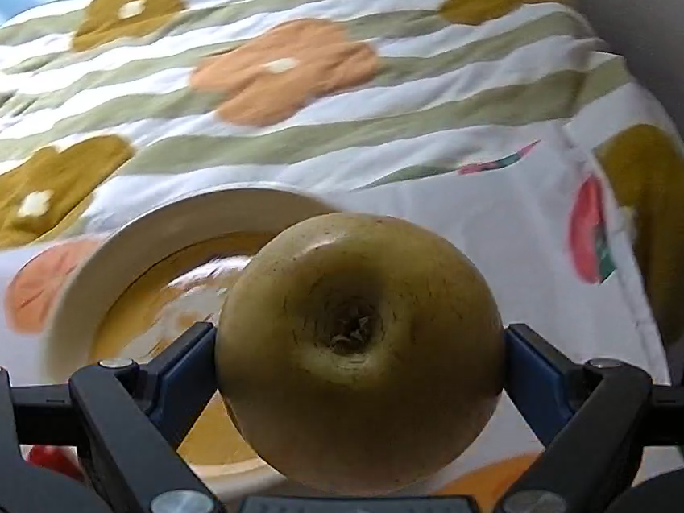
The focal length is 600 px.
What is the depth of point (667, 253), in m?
0.557
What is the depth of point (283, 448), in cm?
11.3
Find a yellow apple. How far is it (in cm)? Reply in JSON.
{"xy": [358, 357], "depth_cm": 11.0}
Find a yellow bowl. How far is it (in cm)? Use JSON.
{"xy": [130, 281], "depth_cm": 35.4}
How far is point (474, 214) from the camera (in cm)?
37.1
